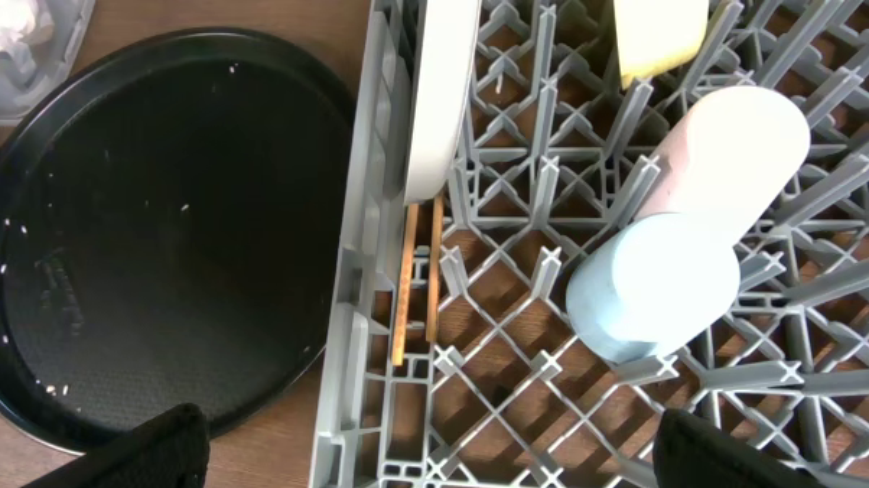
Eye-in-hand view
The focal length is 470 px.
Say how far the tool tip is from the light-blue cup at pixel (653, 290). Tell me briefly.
Right now, the light-blue cup at pixel (653, 290) is 0.161 meters from the gripper tips.
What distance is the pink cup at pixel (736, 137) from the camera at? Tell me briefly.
Along the camera's viewing axis, the pink cup at pixel (736, 137) is 0.227 meters out.
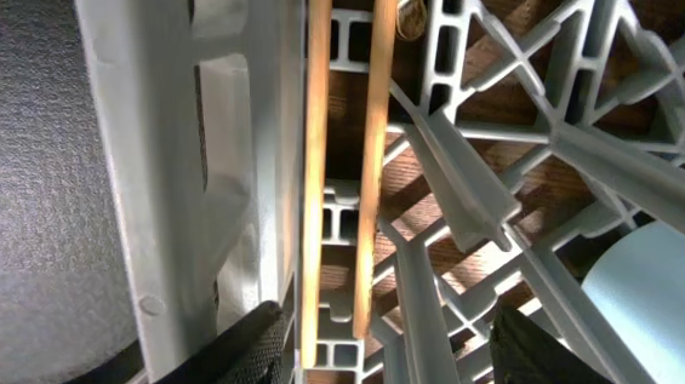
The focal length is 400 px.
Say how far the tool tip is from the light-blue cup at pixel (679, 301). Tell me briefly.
Right now, the light-blue cup at pixel (679, 301) is 0.097 meters from the gripper tips.
